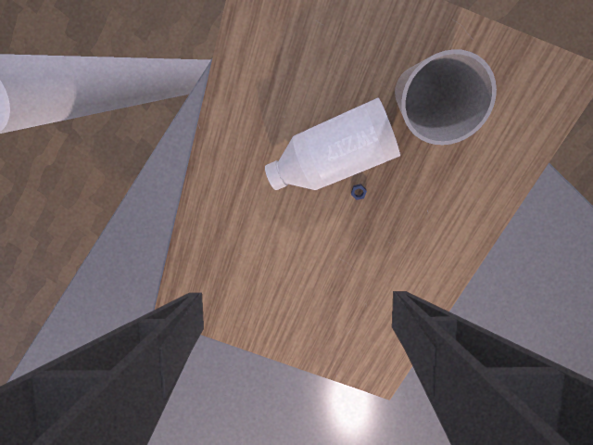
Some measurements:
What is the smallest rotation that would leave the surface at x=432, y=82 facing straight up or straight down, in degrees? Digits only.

0

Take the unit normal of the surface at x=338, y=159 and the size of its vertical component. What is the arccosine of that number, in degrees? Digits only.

8

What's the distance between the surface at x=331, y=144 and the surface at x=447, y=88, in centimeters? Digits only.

13

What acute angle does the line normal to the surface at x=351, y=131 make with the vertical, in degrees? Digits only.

32

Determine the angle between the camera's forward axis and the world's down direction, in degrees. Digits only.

24

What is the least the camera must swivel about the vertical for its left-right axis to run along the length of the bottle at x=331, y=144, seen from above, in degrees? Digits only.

25

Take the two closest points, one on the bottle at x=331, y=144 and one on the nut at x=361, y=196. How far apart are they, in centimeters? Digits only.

3

